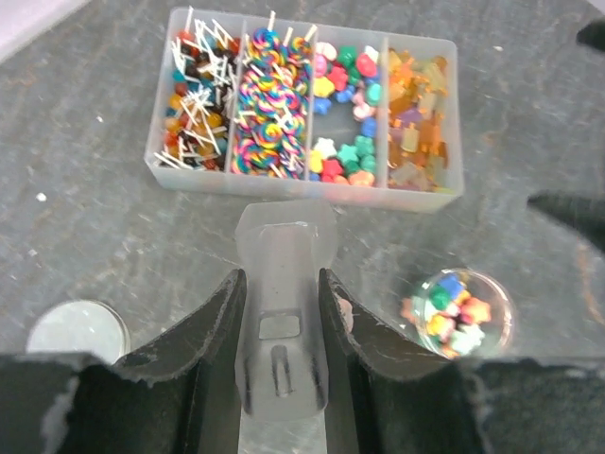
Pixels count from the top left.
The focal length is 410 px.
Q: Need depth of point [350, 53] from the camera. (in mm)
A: 428 mm
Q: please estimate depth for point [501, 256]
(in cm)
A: 42.8 cm
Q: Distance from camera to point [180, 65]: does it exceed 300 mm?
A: Yes
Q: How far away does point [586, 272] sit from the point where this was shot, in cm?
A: 43.5 cm
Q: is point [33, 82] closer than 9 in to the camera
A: No
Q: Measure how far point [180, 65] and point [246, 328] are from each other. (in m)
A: 0.354 m
